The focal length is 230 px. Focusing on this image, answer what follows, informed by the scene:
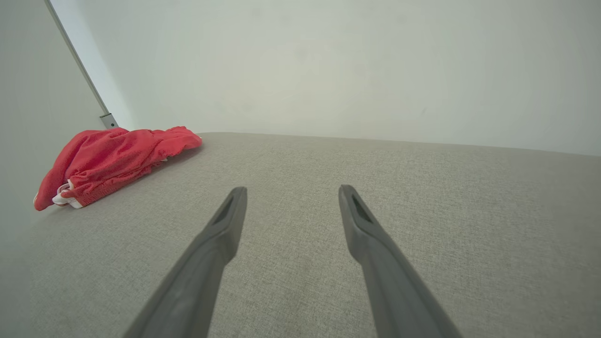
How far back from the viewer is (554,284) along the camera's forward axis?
149mm

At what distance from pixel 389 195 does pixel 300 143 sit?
0.217m

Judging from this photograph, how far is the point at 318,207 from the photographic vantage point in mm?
254

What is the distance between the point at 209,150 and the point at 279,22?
1.146 feet

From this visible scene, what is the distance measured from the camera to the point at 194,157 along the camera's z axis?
17.25 inches

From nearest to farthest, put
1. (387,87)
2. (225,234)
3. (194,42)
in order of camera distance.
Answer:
(225,234)
(387,87)
(194,42)

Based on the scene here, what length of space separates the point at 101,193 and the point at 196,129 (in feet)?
1.814

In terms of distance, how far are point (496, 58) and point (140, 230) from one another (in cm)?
63.0

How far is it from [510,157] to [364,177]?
191mm

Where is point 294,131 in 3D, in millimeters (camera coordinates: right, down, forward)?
(-24, -164, 670)

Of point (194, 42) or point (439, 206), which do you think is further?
point (194, 42)

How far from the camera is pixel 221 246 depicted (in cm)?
8.1

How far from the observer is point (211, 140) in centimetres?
52.1

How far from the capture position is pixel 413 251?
189 mm

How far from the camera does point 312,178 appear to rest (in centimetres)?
30.4

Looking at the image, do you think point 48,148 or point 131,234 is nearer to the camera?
point 131,234

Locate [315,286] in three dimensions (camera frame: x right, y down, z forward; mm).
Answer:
(10, 78, 180)

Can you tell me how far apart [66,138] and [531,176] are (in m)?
1.290

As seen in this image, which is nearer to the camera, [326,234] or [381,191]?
[326,234]

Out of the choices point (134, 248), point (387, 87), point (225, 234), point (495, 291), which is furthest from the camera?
point (387, 87)

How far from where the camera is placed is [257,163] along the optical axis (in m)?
0.365

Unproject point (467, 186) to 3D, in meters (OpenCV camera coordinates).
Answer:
(0.179, -0.001, 0.246)

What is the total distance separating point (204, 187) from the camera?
0.329m
